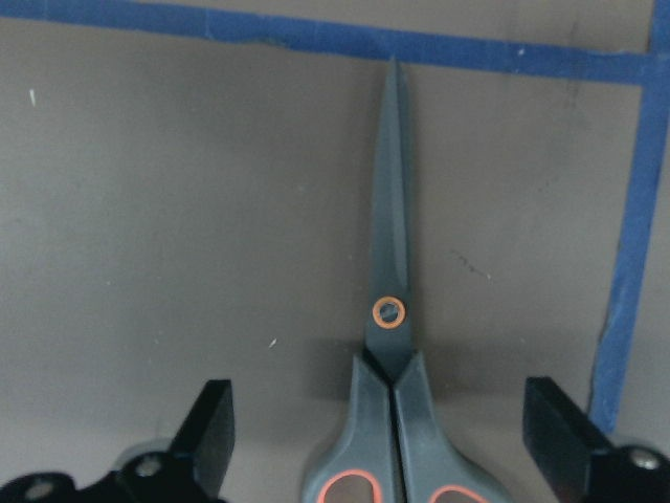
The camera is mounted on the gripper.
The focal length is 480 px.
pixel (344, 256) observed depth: 17 cm
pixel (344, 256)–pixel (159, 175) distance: 7 cm
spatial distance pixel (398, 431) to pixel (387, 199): 8 cm
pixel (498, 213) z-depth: 17 cm
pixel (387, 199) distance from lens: 16 cm
